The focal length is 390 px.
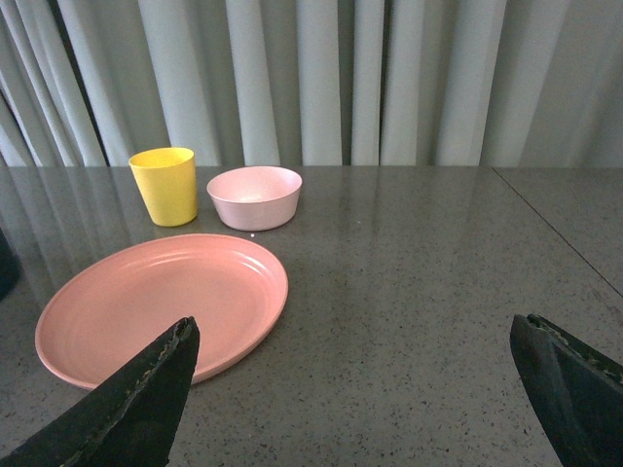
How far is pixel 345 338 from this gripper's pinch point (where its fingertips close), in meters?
0.23

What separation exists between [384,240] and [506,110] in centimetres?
38.4

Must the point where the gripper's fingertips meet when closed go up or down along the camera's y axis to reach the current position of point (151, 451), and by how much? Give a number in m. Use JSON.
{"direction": "down", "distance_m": 0.020}

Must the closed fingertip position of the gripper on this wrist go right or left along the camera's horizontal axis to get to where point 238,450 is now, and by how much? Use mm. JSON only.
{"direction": "left", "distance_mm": 53}

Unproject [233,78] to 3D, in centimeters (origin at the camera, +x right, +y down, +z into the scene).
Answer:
(-13.2, -26.8, 64.6)

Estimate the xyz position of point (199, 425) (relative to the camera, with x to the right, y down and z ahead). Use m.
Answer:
(-0.075, 0.124, 0.254)

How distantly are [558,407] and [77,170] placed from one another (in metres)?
0.78

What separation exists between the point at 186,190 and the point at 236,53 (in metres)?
0.26

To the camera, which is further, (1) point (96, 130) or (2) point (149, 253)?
(1) point (96, 130)

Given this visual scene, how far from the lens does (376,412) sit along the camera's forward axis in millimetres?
262

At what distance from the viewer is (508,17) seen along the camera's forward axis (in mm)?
586

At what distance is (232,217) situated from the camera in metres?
0.47

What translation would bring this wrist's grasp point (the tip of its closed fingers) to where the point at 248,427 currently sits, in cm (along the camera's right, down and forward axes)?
(-4.9, 10.2, 15.3)

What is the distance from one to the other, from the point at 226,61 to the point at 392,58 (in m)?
0.27

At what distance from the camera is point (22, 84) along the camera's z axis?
25.33 inches

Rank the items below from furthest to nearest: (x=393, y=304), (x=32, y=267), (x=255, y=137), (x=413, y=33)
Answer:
1. (x=255, y=137)
2. (x=413, y=33)
3. (x=32, y=267)
4. (x=393, y=304)

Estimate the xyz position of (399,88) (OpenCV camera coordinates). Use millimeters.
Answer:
(141, -242, 623)

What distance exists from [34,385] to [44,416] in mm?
35

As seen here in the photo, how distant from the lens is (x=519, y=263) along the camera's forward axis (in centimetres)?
41.9

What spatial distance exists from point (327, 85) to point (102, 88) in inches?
14.37

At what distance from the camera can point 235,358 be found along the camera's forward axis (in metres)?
0.27

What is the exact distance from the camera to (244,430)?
0.25m

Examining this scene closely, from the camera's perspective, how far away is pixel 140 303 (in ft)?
1.17

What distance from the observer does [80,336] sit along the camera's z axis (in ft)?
1.04

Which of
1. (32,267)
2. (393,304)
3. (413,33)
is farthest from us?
(413,33)

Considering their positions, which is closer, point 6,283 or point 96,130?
point 6,283

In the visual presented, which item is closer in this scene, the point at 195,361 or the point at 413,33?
the point at 195,361
